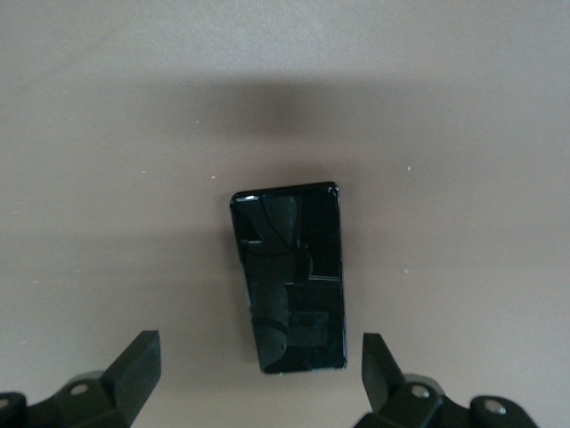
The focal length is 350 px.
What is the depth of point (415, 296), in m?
0.266
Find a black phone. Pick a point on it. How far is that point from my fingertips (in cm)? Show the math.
Where the fingertips would meet: pixel (264, 341), depth ≈ 16.4 cm
Black phone: pixel (286, 226), depth ≈ 22.7 cm
Ahead = object depth - fingertip depth = 22.7 - 16.4 = 6.3 cm
Right of the fingertips ≈ 1.0 cm
Down from the fingertips ≈ -5.2 cm
Straight-line distance = √(ahead² + right² + down²) = √(6.3² + 1.0² + (-5.2)²) = 8.2 cm
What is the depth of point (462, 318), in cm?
27.7
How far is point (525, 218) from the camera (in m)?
0.241
